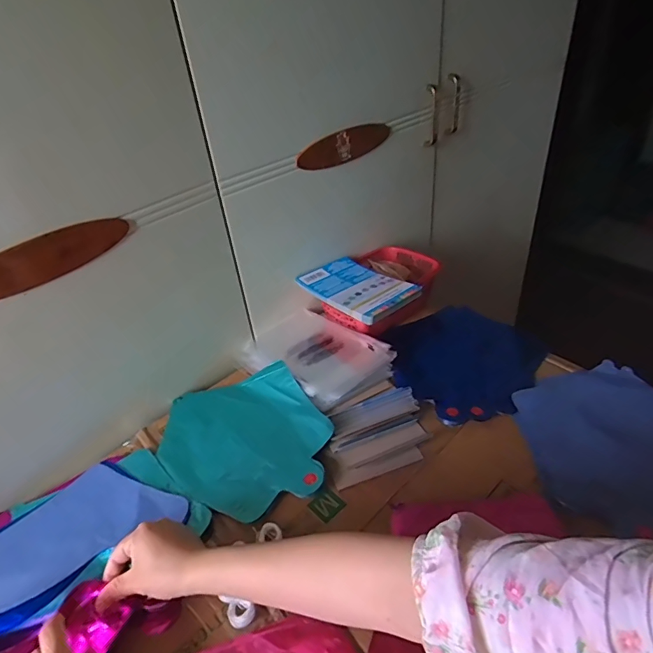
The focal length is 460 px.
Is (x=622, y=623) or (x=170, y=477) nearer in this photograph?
(x=622, y=623)

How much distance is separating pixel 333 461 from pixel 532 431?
263 millimetres

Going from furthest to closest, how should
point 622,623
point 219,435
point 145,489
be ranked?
point 219,435, point 145,489, point 622,623

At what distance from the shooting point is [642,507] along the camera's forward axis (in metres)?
0.524

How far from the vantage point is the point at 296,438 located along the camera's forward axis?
60.6cm

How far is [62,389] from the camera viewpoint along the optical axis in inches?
24.77

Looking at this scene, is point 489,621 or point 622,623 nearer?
point 622,623

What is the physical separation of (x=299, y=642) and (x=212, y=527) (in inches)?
6.31

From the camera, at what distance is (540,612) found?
0.270 meters

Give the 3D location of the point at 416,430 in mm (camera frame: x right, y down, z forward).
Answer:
(119, 138, 608)

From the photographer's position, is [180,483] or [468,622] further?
[180,483]

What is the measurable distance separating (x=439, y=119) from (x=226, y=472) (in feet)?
2.509

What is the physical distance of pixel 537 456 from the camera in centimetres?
57.1

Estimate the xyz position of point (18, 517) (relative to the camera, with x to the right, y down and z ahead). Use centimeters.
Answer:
(-37.8, 23.5, 55.9)

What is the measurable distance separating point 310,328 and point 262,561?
0.486 m

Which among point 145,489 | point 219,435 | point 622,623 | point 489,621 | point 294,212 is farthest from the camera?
point 294,212

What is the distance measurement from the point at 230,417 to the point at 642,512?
517 mm

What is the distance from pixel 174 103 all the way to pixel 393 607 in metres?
0.584

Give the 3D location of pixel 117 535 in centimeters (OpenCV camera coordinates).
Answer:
(-23.6, 23.6, 51.7)

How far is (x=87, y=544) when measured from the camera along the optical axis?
0.510 m

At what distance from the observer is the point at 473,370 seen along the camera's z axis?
2.485ft

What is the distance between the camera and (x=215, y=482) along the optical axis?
1.863 ft

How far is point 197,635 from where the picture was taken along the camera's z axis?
17.38 inches
